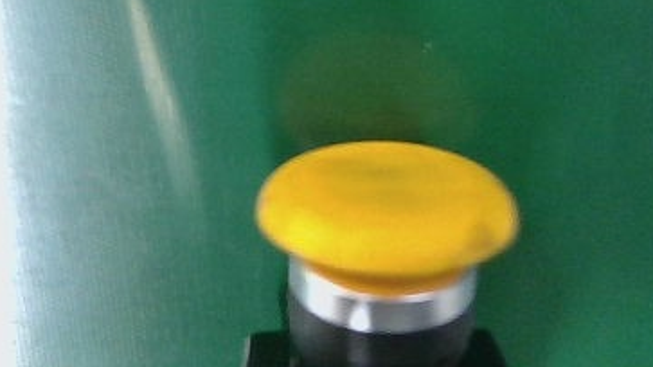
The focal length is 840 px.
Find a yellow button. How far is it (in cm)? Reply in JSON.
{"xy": [389, 216], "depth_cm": 12.2}
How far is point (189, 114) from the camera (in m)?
0.145
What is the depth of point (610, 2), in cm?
13.8
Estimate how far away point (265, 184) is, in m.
0.148
